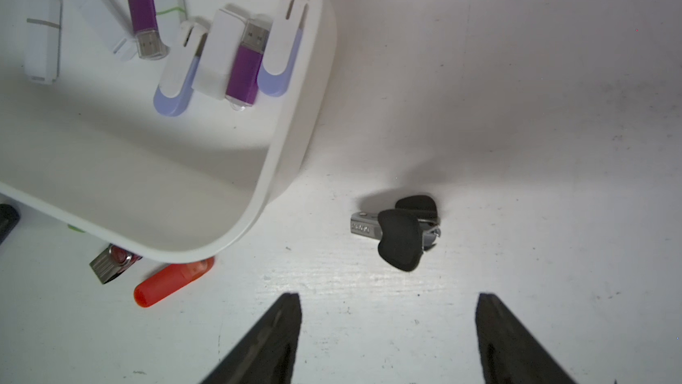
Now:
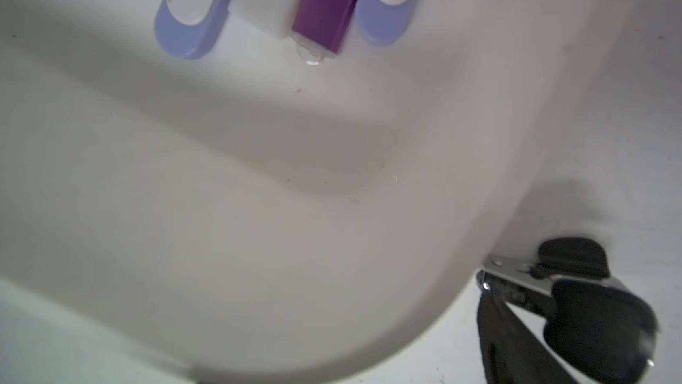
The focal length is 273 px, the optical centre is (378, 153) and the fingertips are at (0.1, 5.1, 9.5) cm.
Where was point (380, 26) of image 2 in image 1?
[272, 87]
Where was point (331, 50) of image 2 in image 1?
[247, 102]
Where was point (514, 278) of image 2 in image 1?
[366, 220]
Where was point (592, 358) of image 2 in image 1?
[397, 256]
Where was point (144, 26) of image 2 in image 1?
[147, 101]
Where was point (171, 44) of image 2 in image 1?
[162, 109]
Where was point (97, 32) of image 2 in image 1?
[121, 107]
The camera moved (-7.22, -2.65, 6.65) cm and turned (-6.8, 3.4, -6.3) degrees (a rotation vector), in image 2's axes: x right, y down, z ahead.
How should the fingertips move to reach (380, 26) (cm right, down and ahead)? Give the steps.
Same point in image 1: (272, 87)
Lens distortion: small
Corrected for the turn = (272, 87) rotated by (6.8, -3.4, 6.3) degrees = (259, 36)
Shift in x = 259 - 380 = -121 px
Pixels from centre = 259 - 378 = -119 px
Depth = (focal length * move right - pixels from centre * move ahead) / shift = (273 * (-7.22) - (-119) * 6.65) / (-121) = (-1971.06 - (-791.35)) / (-121) = -1179.71 / (-121) = 9.7 cm
Right of the camera: about 0.1 cm
Down from the camera: about -4.2 cm
Offset = (right, down, depth) - fingertips = (0.1, -4.2, 9.7) - (0.1, 5.1, 9.5) = (0.0, -9.3, 0.2) cm
Between the fingers? no
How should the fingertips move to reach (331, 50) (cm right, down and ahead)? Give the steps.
Same point in image 1: (247, 102)
Lens distortion: small
Corrected for the turn = (247, 102) rotated by (6.8, -3.4, 6.3) degrees = (230, 49)
Shift in x = 230 - 331 = -101 px
Pixels from centre = 230 - 378 = -148 px
Depth = (focal length * move right - pixels from centre * move ahead) / shift = (273 * (-7.22) - (-148) * 6.65) / (-101) = (-1971.06 - (-984.2)) / (-101) = -986.86 / (-101) = 9.8 cm
Right of the camera: about -1.7 cm
Down from the camera: about -3.4 cm
Offset = (right, down, depth) - fingertips = (-1.7, -3.4, 9.8) - (0.1, 5.1, 9.5) = (-1.8, -8.5, 0.3) cm
Between the fingers? no
